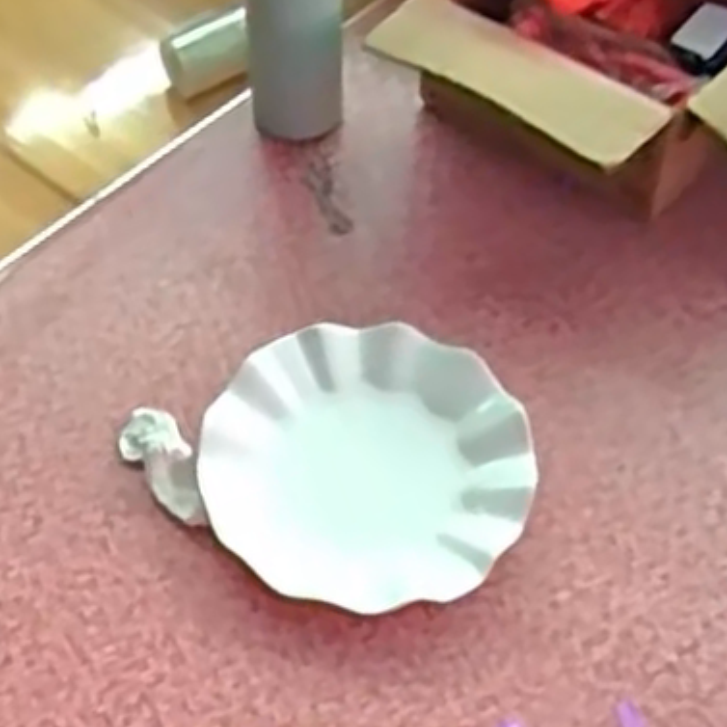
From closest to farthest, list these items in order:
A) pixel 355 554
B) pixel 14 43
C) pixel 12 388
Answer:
pixel 355 554 < pixel 12 388 < pixel 14 43

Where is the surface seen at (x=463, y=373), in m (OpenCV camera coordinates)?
(0.059, 0.005, 0.763)

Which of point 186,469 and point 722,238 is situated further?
point 722,238

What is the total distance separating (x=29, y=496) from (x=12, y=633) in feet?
0.278

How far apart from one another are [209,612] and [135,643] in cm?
4.2

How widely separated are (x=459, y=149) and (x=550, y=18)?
10.7 centimetres

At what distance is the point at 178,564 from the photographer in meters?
0.710

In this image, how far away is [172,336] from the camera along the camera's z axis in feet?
2.637

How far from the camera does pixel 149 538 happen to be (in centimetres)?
71.6

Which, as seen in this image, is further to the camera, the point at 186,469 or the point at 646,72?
the point at 646,72

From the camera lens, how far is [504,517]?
70.9cm

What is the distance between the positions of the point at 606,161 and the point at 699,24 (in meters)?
0.169

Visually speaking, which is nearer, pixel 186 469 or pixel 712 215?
pixel 186 469

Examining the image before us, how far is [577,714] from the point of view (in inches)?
26.13

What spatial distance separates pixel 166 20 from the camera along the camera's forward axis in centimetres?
107.0

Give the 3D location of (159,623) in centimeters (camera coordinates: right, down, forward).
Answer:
(-11.0, 13.9, 69.1)

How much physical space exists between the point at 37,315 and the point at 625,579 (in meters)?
0.393

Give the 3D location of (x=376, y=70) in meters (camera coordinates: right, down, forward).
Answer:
(0.010, -0.218, 0.946)

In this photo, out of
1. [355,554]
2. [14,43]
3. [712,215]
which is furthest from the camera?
[14,43]

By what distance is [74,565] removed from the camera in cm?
70.7

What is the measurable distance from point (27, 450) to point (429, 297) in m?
0.266

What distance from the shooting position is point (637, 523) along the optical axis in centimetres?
73.0

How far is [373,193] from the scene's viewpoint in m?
0.874
